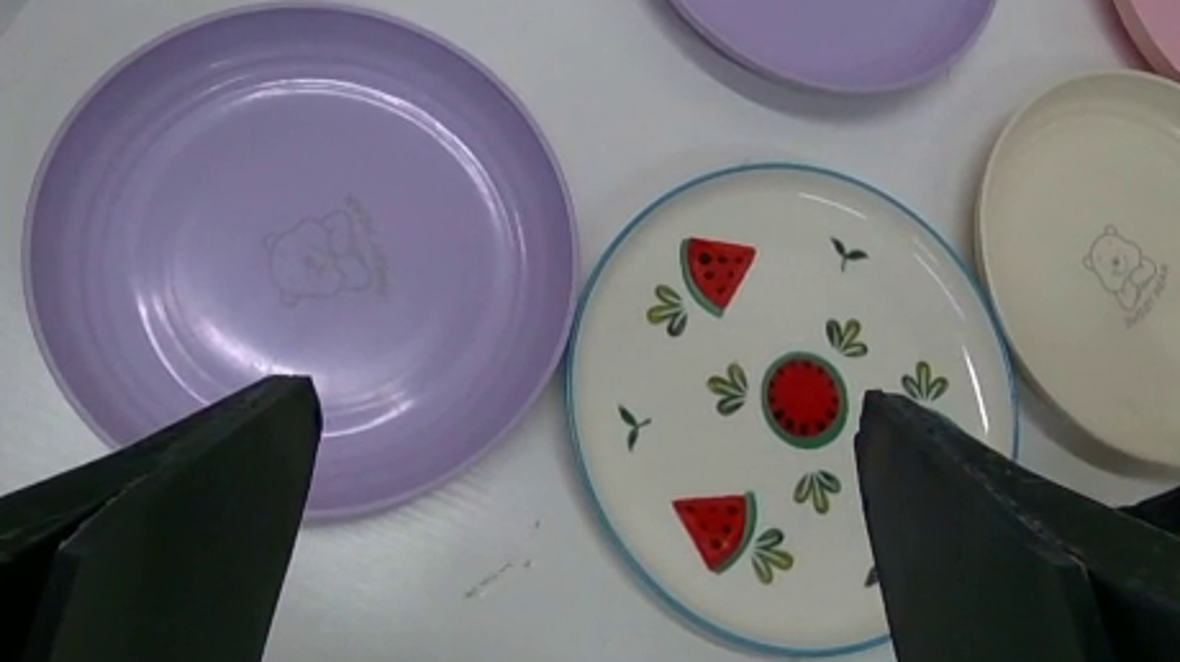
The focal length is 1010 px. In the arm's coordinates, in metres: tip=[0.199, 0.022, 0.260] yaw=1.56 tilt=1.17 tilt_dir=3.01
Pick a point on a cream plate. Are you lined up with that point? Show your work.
Cream plate: at (765, 296)
Spot straight below the gripper: (417, 510)
Offset right in the picture ~ 0.145 m
Offset up in the picture ~ 0.097 m
Picture right, in the arm's axes = (cos(yaw), sin(yaw)) = (cos(1.56), sin(1.56)) = (0.011, 1.000)
Picture up, in the arm's axes = (-sin(yaw), cos(yaw)) = (-1.000, 0.011)
Move = offset right * picture right + offset up * picture up = 0.145 * (0.011, 1.000) + 0.097 * (-1.000, 0.011) = (-0.095, 0.146) m
Goal = tip + move = (0.199, 0.022) + (-0.095, 0.146) = (0.104, 0.168) m
Distance to move = sqrt((-0.095)**2 + 0.146**2) = 0.174 m
Lined up (within 0.02 m)? 0.174 >= 0.02, so no
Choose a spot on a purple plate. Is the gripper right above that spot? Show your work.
Purple plate: at (293, 188)
Spot straight below the gripper: (417, 510)
Offset right in the picture ~ -0.056 m
Offset up in the picture ~ 0.122 m
Picture right, in the arm's axes = (cos(yaw), sin(yaw)) = (cos(1.56), sin(1.56)) = (0.011, 1.000)
Picture up, in the arm's axes = (-sin(yaw), cos(yaw)) = (-1.000, 0.011)
Move = offset right * picture right + offset up * picture up = -0.056 * (0.011, 1.000) + 0.122 * (-1.000, 0.011) = (-0.123, -0.055) m
Goal = tip + move = (0.199, 0.022) + (-0.123, -0.055) = (0.076, -0.033) m
Distance to move = sqrt((-0.123)**2 + (-0.055)**2) = 0.135 m
Lined up (within 0.02 m)? 0.135 >= 0.02, so no
